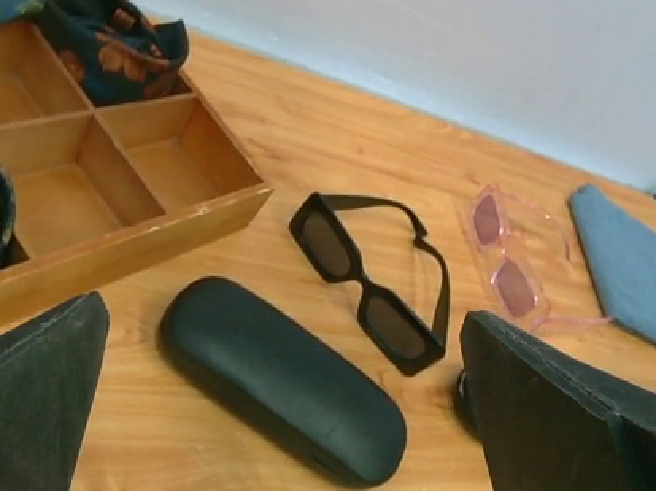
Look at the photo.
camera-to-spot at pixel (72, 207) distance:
14.6 inches.
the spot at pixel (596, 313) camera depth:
25.2 inches.
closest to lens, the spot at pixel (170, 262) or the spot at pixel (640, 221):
The spot at pixel (170, 262).
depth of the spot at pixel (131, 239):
13.0 inches.
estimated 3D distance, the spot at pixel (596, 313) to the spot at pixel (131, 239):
19.4 inches.
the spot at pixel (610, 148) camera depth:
34.1 inches.
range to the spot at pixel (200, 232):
15.5 inches.
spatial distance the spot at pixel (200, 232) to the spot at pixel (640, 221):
24.4 inches.
